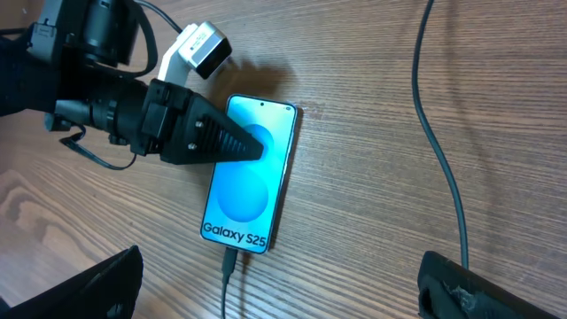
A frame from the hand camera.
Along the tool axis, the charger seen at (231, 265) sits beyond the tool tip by 14 centimetres.
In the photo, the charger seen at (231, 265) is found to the left of the gripper.
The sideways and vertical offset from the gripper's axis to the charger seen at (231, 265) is 5 centimetres to the left and 14 centimetres down.
